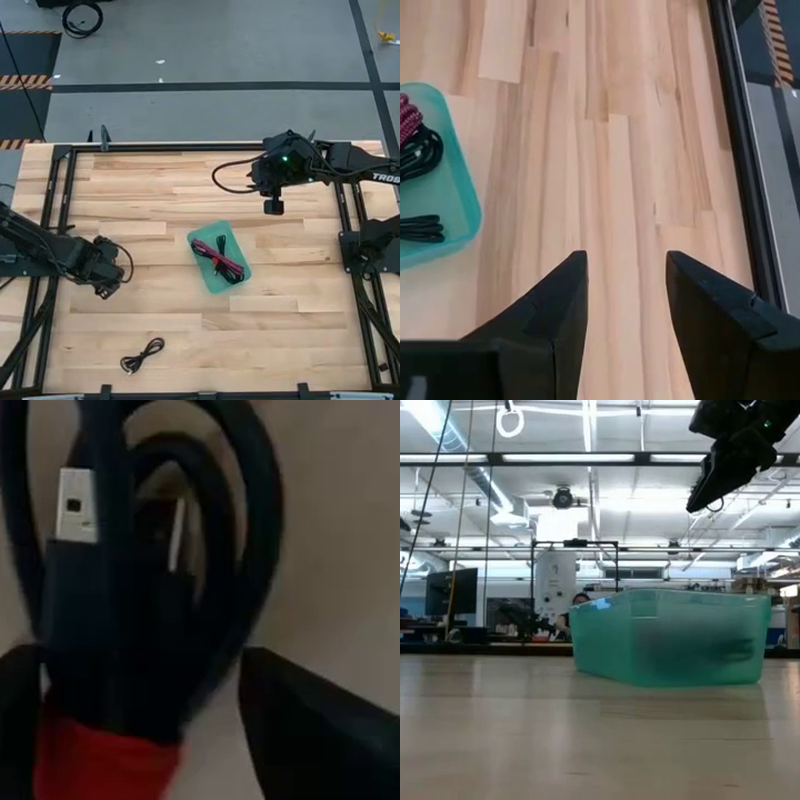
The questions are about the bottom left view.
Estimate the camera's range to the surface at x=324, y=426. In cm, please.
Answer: approximately 11.6 centimeters
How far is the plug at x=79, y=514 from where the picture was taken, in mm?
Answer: approximately 92 millimeters
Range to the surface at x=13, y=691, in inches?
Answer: approximately 3.2 inches
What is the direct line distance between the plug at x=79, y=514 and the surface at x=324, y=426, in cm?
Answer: approximately 5.3 centimeters
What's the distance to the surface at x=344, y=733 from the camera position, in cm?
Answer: approximately 7.6 centimeters
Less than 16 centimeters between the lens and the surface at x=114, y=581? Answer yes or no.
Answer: yes
